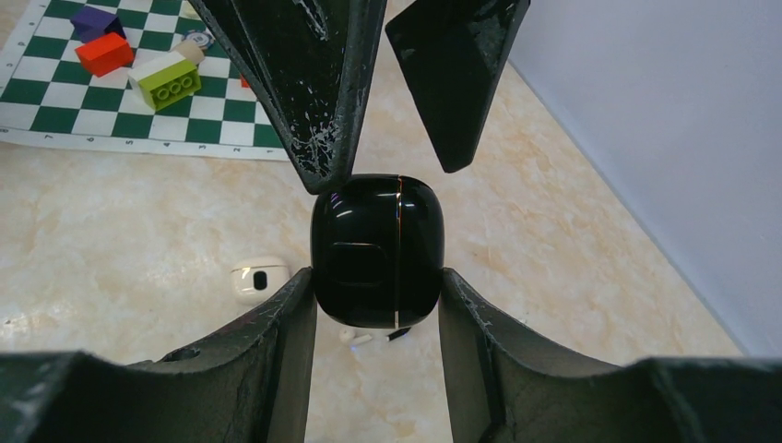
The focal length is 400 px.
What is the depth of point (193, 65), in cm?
46.7
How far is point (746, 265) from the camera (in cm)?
48.4
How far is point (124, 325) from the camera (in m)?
0.343
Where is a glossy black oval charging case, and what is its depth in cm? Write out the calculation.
Position in the image: (375, 235)
Edge pixels: (377, 174), (377, 327)
Apparent span = 327 − 174 = 153 px
Real span ≈ 5.0 cm
Distance = focal length × real span / apparent span = 400 × 5.0 / 153 = 13.1 cm
